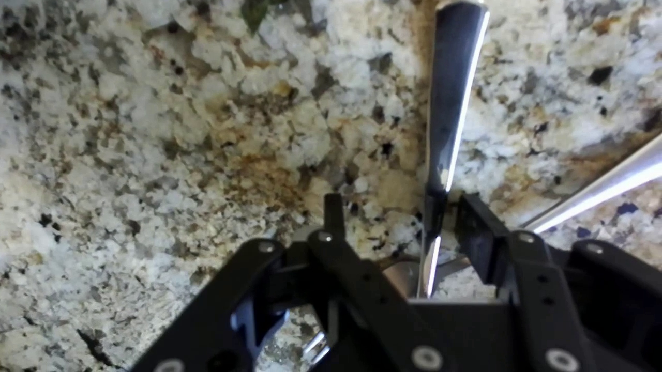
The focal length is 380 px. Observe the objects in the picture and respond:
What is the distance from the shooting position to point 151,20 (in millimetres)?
158

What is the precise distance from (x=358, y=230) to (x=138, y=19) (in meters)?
0.131

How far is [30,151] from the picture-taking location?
0.181 m

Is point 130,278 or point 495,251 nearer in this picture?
point 495,251

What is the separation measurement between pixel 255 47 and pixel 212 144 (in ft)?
0.155

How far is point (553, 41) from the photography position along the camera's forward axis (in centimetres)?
14.6

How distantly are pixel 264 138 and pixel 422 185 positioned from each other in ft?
0.239

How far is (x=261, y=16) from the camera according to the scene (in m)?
0.153

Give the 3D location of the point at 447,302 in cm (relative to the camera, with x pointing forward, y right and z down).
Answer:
(9.7, 2.9, 3.0)

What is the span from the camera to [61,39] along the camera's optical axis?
16.4 centimetres

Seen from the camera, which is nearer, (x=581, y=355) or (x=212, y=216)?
(x=581, y=355)

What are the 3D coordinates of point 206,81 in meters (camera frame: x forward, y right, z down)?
(0.163, -0.055, -0.045)

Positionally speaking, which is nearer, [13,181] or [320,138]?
[320,138]

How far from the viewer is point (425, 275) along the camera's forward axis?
0.580ft

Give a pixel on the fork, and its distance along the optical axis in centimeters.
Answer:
[450, 108], 15.4 centimeters

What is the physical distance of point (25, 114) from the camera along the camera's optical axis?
0.176 metres

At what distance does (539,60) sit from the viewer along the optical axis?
14.8 centimetres

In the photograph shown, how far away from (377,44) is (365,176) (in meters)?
0.056
